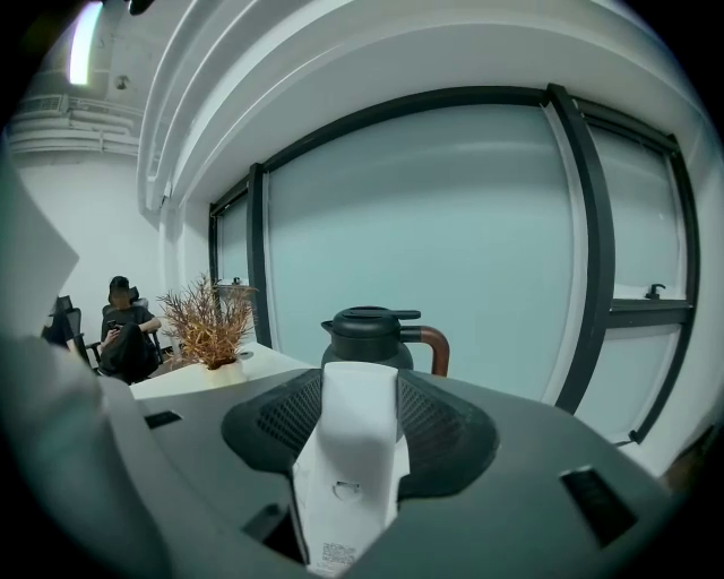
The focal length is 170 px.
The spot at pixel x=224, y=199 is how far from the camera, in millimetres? roughly 1225 mm
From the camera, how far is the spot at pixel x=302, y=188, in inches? roughly 34.0 in
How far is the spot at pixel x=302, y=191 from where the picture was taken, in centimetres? roughly 86.6 cm
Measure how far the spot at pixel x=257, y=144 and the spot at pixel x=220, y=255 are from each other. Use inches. roughly 48.7 in
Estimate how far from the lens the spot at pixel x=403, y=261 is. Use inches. roughly 26.3 in
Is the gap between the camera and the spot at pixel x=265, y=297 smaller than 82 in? yes
